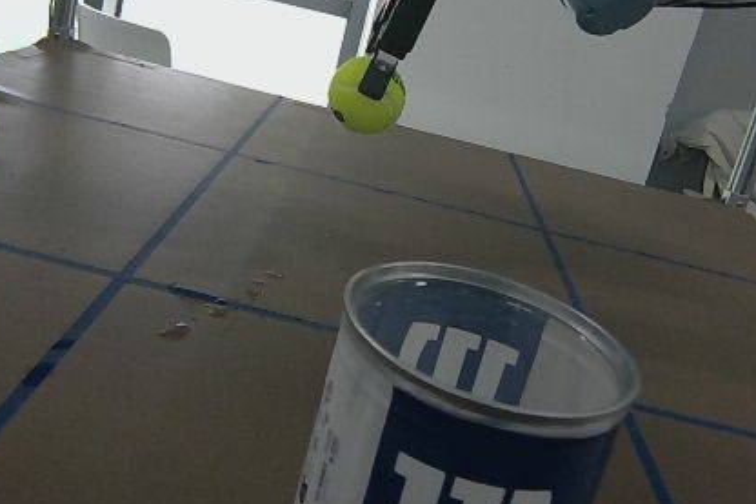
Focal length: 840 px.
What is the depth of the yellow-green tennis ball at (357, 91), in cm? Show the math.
Real span ~ 6.6 cm
Edges: (333, 76), (399, 118)
Apparent span = sqrt((399 - 333)**2 + (118 - 76)**2) = 78 px
Distance from the camera = focal length * real span / apparent span = 840 * 6.6 / 78 = 71.1 cm
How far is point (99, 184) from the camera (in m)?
0.833
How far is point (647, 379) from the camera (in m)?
0.712
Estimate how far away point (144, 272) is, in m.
0.675
